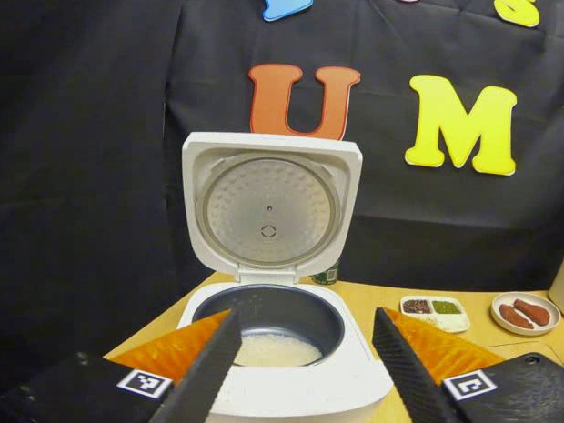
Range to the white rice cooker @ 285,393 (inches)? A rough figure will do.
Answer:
8 inches
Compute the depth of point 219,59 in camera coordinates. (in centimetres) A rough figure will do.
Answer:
74 centimetres
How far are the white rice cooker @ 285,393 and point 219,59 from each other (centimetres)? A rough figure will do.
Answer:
88 centimetres
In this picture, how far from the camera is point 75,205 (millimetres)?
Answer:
613 millimetres
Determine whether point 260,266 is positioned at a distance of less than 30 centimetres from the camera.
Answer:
no
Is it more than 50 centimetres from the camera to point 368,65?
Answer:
yes
